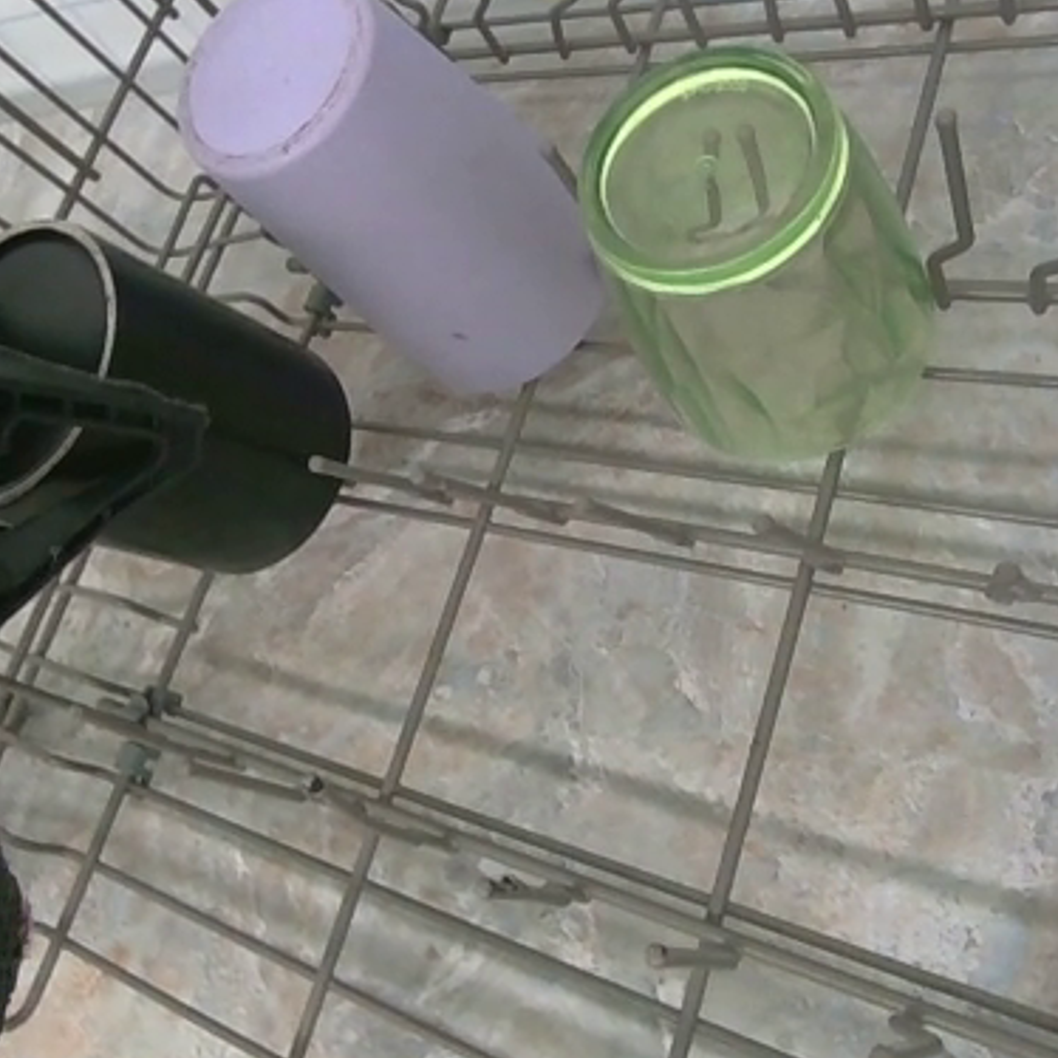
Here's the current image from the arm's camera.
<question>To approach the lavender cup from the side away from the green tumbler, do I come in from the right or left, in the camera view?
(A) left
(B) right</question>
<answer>A</answer>
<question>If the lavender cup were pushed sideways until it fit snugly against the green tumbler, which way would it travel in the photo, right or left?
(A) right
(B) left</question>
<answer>A</answer>
